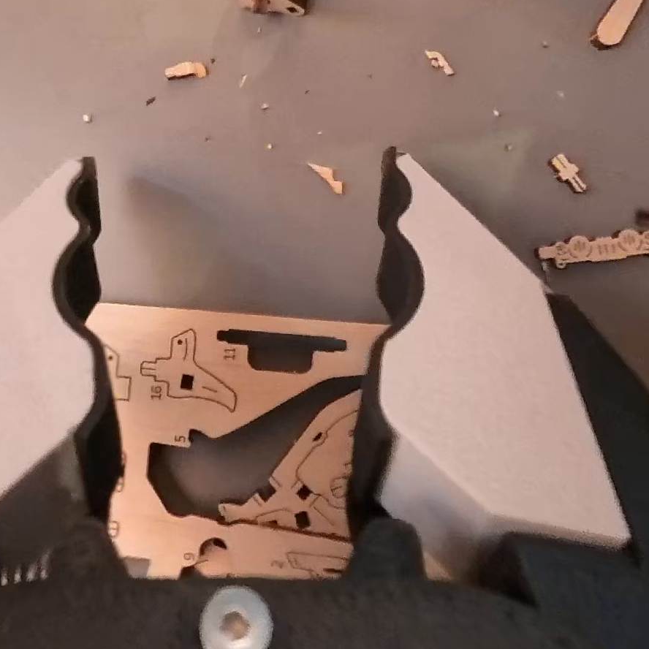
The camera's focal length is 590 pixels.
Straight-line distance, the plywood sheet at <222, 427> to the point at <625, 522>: 10.5 centimetres.
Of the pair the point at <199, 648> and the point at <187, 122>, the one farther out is the point at <187, 122>.
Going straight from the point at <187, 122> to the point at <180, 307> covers 5.2 centimetres.
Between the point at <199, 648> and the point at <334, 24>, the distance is 15.1 centimetres.
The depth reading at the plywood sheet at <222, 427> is 15.8 centimetres.
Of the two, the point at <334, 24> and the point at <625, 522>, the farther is the point at <334, 24>.
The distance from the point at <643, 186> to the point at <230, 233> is 10.9 centimetres.
